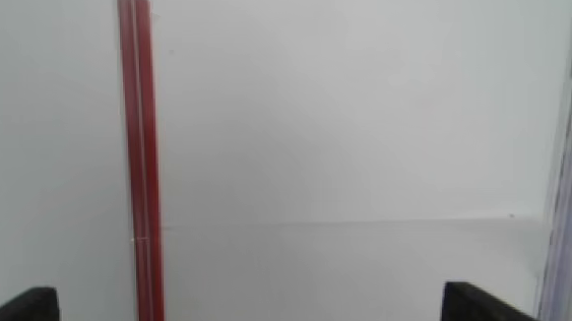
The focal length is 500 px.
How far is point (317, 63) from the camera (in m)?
0.190
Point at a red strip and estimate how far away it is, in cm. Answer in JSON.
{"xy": [147, 240], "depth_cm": 20.9}
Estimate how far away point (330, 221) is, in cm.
20.8
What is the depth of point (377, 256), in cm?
21.2
